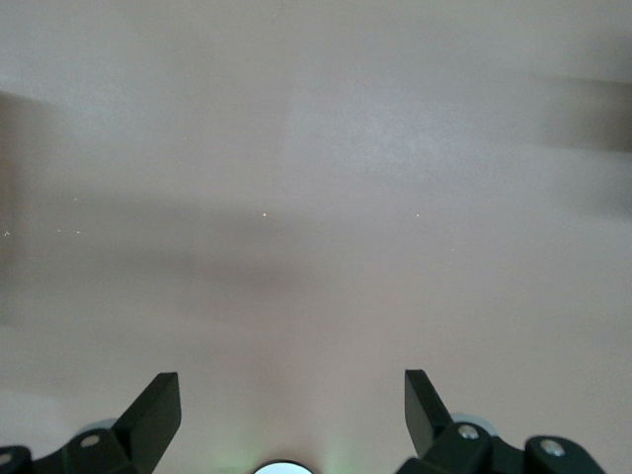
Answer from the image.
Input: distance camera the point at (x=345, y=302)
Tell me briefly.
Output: Estimated at 64.2cm.
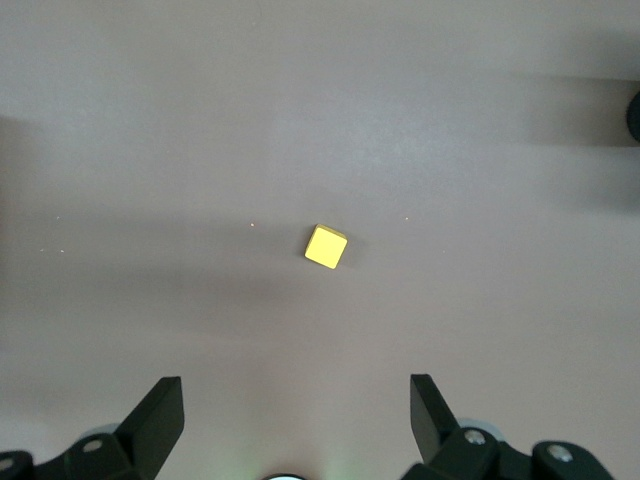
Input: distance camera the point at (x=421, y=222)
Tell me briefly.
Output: Estimated at 61.6cm.
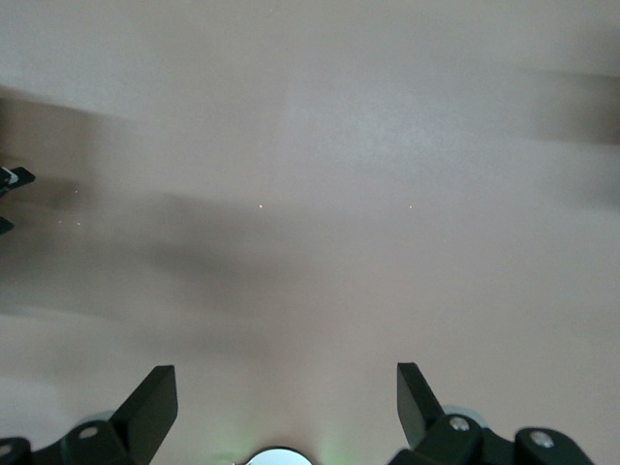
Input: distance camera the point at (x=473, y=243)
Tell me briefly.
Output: Estimated at 61.9cm.
